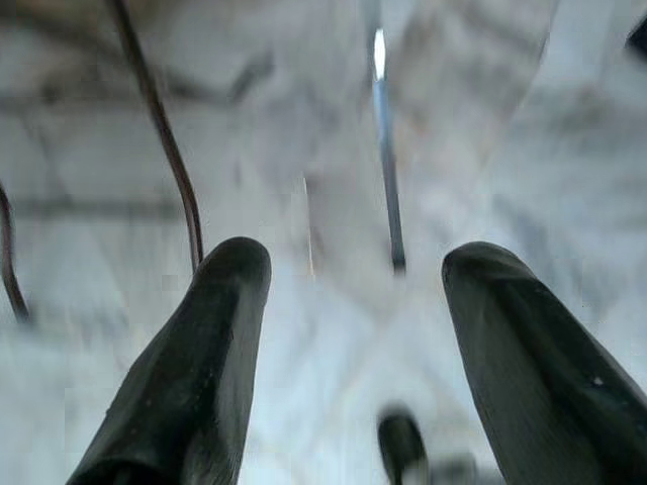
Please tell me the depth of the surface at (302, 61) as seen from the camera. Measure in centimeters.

97.0cm.

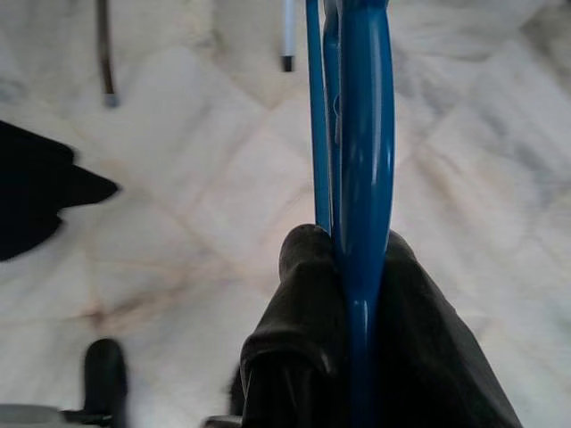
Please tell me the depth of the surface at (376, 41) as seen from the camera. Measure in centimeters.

6.3cm.

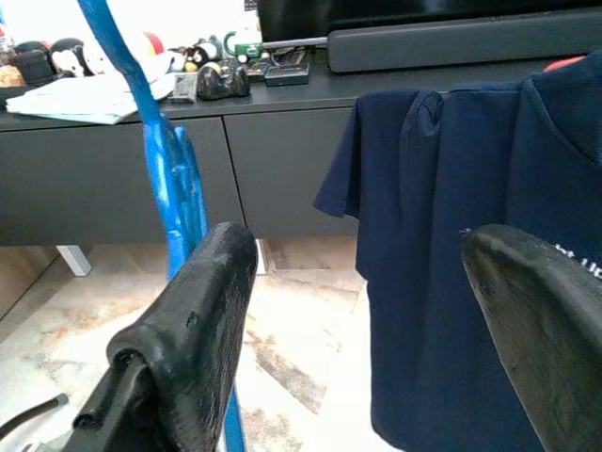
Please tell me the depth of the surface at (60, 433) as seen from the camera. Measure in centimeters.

85.1cm.

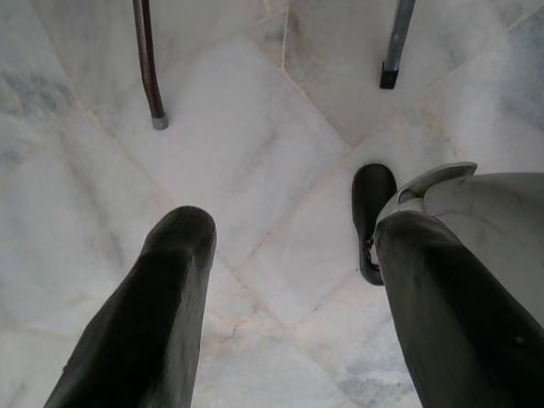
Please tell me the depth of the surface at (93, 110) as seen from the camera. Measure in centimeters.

63.3cm.

